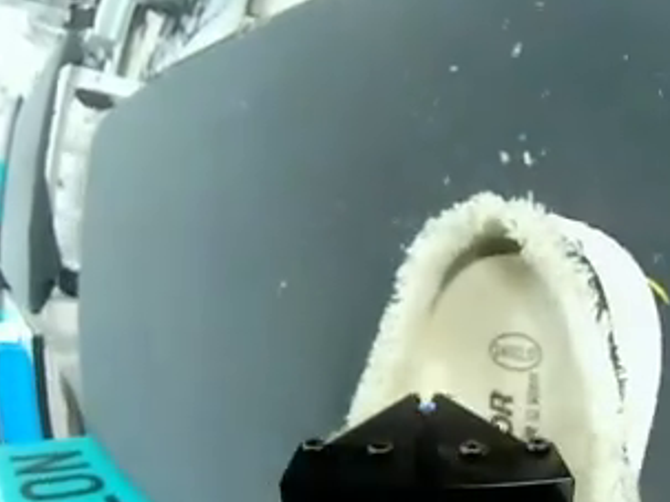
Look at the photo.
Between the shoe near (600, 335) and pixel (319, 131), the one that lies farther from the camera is pixel (319, 131).
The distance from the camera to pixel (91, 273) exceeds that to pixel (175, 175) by 15.4cm.
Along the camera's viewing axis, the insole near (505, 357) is 12.1cm out.
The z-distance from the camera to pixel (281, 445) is 24.4cm.
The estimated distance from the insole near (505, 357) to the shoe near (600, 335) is 3.6cm.
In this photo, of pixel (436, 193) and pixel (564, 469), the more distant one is pixel (436, 193).
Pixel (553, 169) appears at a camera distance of 14.7cm.
